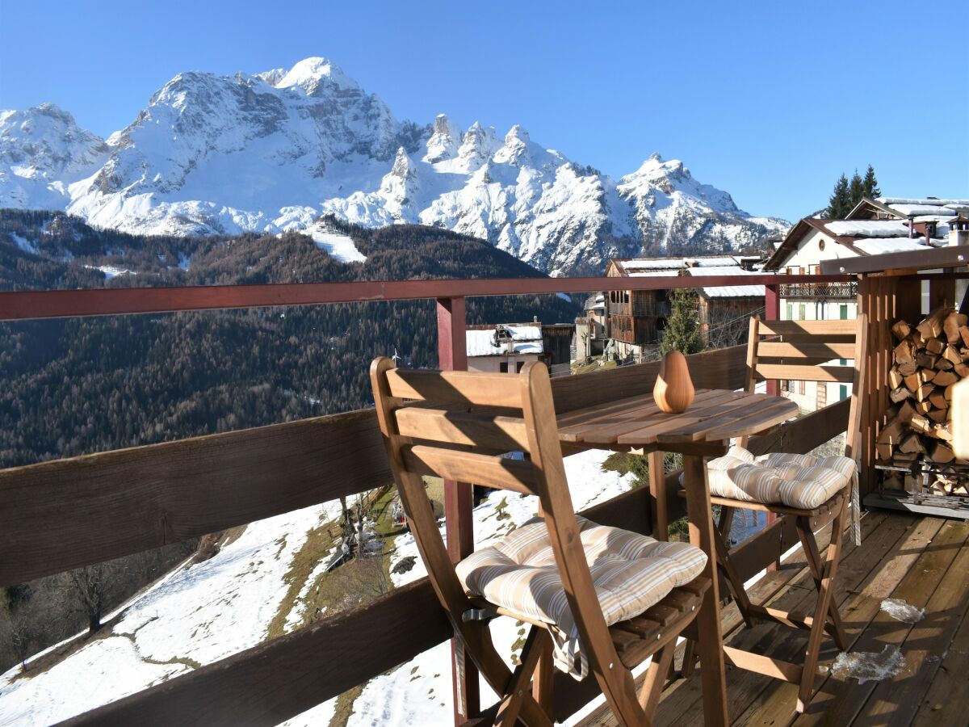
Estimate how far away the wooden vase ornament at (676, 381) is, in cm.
164.6
